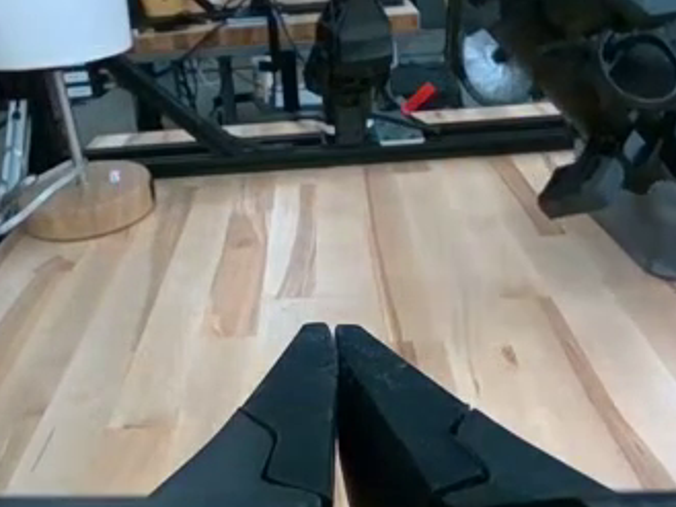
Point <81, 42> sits 578 millimeters from the camera.
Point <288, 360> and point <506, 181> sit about 656 millimeters from each other.
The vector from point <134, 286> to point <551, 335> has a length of 333 millimeters.
